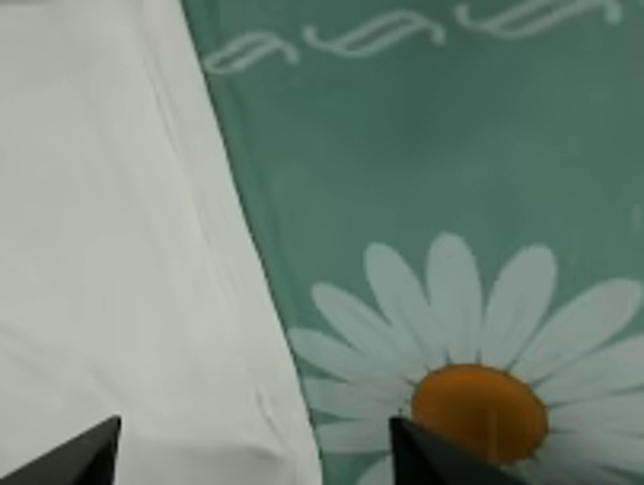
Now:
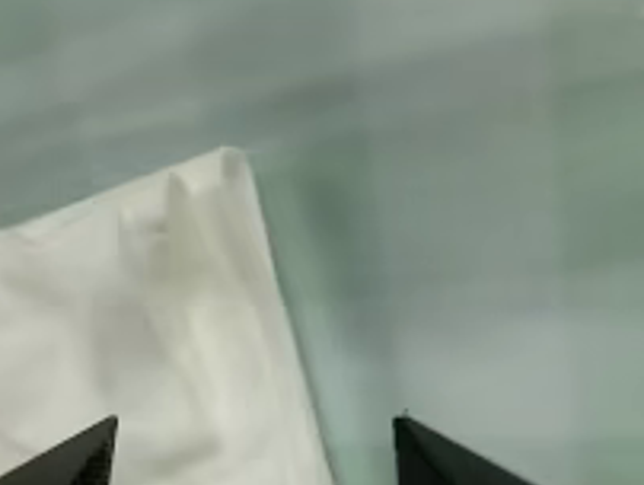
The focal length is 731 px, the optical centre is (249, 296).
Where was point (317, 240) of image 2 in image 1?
out of view
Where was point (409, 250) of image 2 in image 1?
out of view
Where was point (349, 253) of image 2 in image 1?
out of view
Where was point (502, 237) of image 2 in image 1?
out of view
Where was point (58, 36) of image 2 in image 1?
out of view
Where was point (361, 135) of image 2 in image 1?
out of view
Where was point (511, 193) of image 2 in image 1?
out of view
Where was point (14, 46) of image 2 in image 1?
out of view
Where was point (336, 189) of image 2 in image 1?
out of view
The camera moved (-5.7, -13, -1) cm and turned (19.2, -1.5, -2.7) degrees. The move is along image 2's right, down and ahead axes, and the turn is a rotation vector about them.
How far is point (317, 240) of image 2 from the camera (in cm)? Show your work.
In image 1: out of view, so can't triangulate
Depth: about 17.8 cm
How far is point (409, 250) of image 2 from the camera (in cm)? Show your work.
In image 1: out of view, so can't triangulate
Depth: about 17.0 cm
